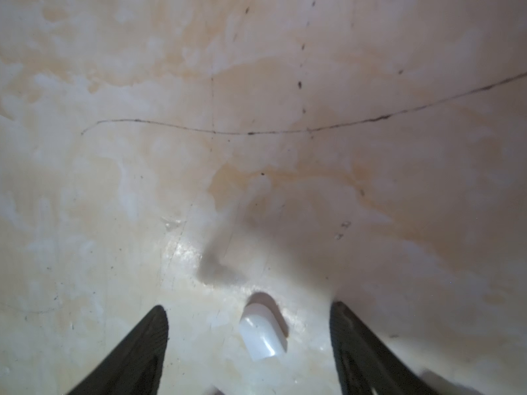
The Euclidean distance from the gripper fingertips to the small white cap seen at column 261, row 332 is 0.014 meters.
